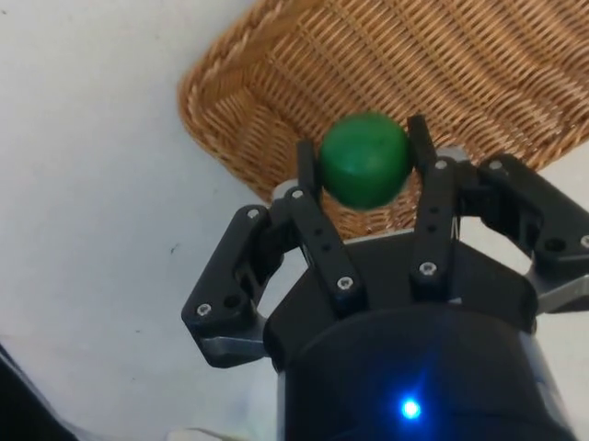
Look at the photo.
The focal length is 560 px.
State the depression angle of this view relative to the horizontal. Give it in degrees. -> 50
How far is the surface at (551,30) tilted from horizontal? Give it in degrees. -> 3
